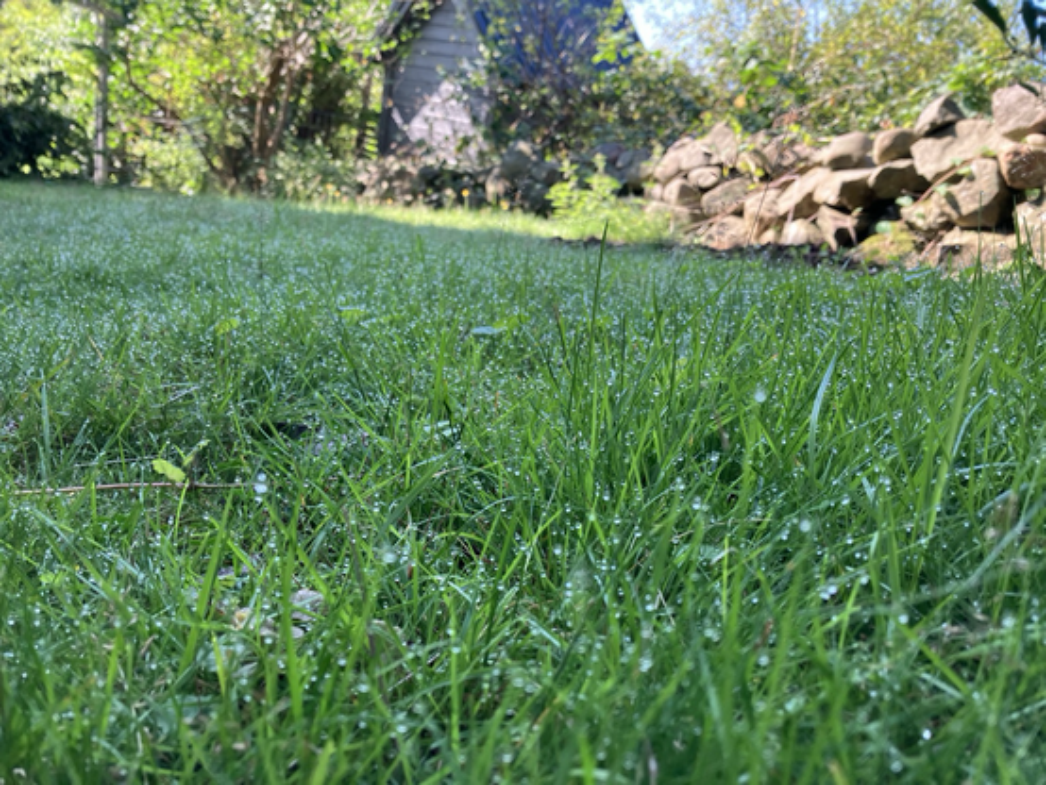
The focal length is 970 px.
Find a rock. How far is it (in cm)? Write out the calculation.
Pixel: (963, 200)
Edges: (907, 221), (1005, 185)
Apparent size = √((1005 - 907)² + (221 - 185)²) = 104 px
Physical size ≈ 35.0 cm
Distance = focal length × physical size / apparent size = 970 × 35.0 / 104 = 326.4 cm
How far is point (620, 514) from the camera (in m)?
1.88
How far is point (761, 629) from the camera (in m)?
1.77
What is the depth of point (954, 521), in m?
1.84
